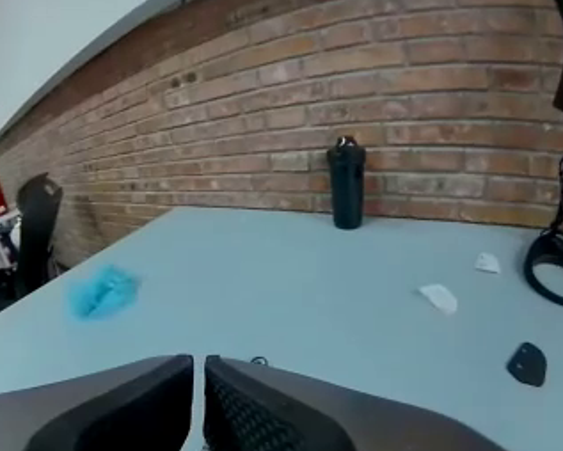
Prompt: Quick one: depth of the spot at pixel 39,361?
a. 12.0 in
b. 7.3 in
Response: a

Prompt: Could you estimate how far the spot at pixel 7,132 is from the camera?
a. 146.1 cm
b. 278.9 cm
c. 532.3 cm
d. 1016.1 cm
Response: a

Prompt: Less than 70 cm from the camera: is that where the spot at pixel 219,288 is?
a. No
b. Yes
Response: b

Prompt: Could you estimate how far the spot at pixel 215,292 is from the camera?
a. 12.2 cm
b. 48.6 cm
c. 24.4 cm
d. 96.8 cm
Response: b

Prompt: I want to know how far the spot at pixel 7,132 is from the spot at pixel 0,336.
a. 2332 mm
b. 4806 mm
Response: a

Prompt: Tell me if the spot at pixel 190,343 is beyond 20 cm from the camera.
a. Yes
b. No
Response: a

